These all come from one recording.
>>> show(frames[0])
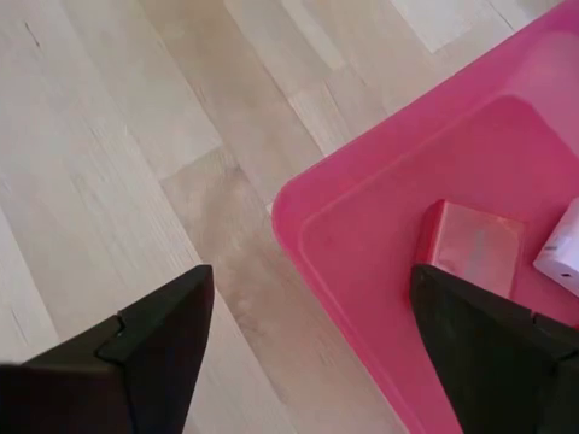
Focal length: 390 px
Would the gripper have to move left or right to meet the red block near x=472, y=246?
That's right.

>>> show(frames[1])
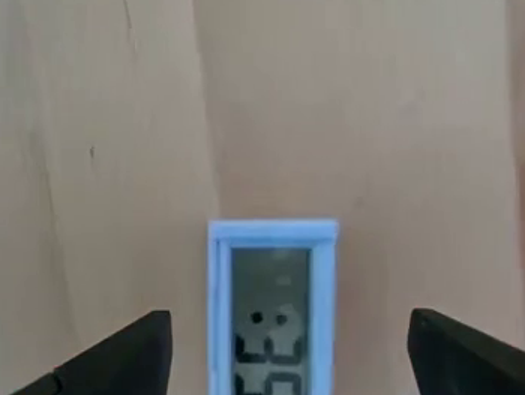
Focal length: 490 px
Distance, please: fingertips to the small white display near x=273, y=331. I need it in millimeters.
I'd put it at 27 mm.

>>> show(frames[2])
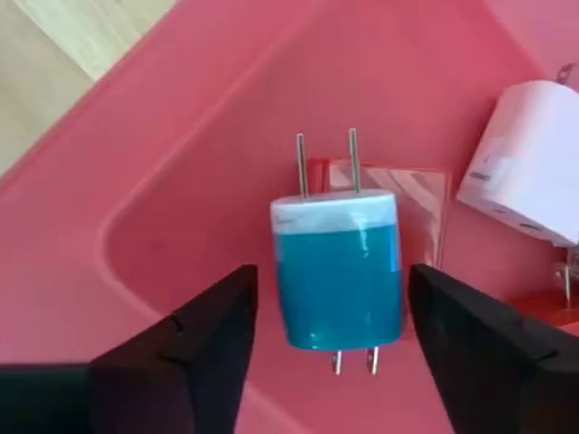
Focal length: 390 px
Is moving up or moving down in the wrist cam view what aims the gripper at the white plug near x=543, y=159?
Up, toward the white plug near x=543, y=159.

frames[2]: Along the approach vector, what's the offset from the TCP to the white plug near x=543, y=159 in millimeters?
About 29 mm along the axis.

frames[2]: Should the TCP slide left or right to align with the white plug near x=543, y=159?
From what I can see, right.

